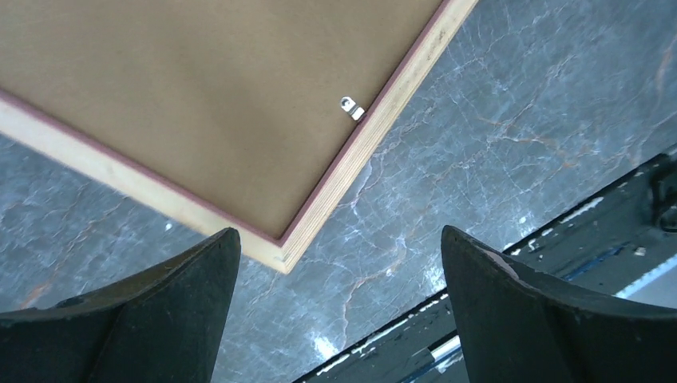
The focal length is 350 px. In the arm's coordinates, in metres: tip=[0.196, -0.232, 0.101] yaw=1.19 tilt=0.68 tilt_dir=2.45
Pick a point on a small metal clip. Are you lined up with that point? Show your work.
Small metal clip: pixel (349, 105)
Spot straight below the gripper: (313, 197)
Error right in the picture ≈ 0.028 m
Error up in the picture ≈ 0.056 m
Picture right, in the arm's axes = (cos(yaw), sin(yaw)) = (cos(1.19), sin(1.19)) = (0.372, 0.928)
Picture up, in the arm's axes = (-sin(yaw), cos(yaw)) = (-0.928, 0.372)
Move = error right × picture right + error up × picture up = 0.028 × (0.372, 0.928) + 0.056 × (-0.928, 0.372) = (-0.042, 0.047) m
New position = tip + move = (0.196, -0.232) + (-0.042, 0.047) = (0.154, -0.185) m
Length of the move = √((-0.042)² + 0.047²) = 0.063 m
Lined up (within 0.02 m)? 0.063 ≥ 0.02, so no
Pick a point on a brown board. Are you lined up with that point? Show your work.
Brown board: pixel (191, 89)
Spot straight below the gripper: (313, 197)
Error right in the picture ≈ -0.068 m
Error up in the picture ≈ 0.065 m
Picture right, in the arm's axes = (cos(yaw), sin(yaw)) = (cos(1.19), sin(1.19)) = (0.372, 0.928)
Picture up, in the arm's axes = (-sin(yaw), cos(yaw)) = (-0.928, 0.372)
Move = error right × picture right + error up × picture up = -0.068 × (0.372, 0.928) + 0.065 × (-0.928, 0.372) = (-0.086, -0.039) m
New position = tip + move = (0.196, -0.232) + (-0.086, -0.039) = (0.110, -0.271) m
Length of the move = √((-0.086)² + (-0.039)²) = 0.094 m
Lined up (within 0.02 m)? 0.094 ≥ 0.02, so no
